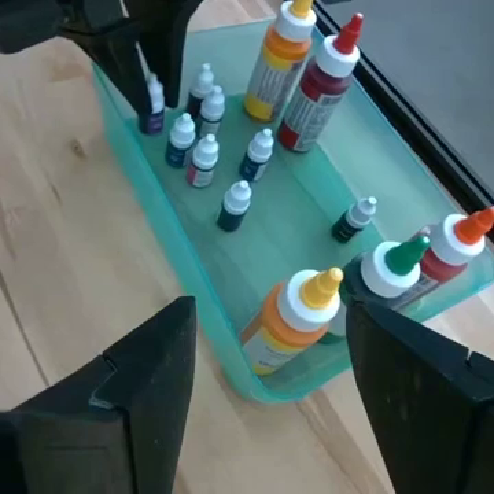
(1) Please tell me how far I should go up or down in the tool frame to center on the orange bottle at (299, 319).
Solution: 4.5 cm down.
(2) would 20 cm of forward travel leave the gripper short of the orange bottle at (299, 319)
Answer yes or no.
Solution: No.
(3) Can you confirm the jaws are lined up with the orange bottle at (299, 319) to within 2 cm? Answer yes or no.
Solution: No.
